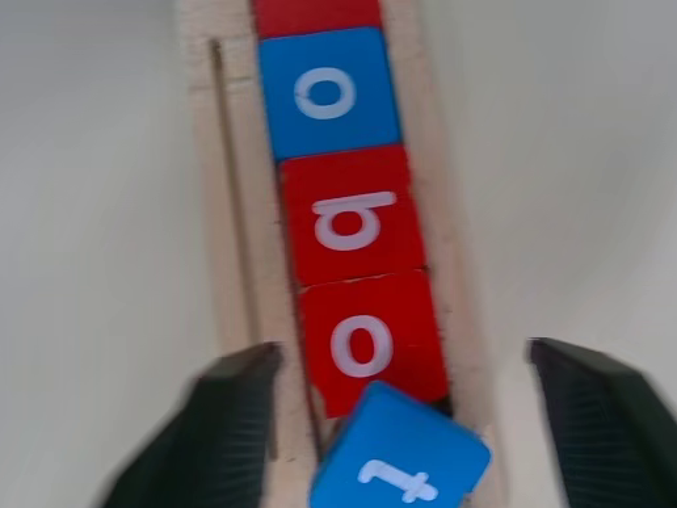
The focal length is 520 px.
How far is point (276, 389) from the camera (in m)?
0.119
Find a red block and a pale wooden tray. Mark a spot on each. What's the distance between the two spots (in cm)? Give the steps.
Red block: at (370, 331), depth ≈ 11.6 cm
Pale wooden tray: at (253, 298), depth ≈ 12.3 cm
Offset in the image plane ≈ 2.9 cm
Depth offset = 12.3 − 11.6 = 0.7 cm
Distance = √(offset in the image plane² + depth offset²) = √(2.9² + 0.7²) = 3.0 cm
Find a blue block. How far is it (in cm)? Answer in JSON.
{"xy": [394, 479], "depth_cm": 10.4}
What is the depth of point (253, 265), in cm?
12.3
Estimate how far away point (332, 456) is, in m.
0.103
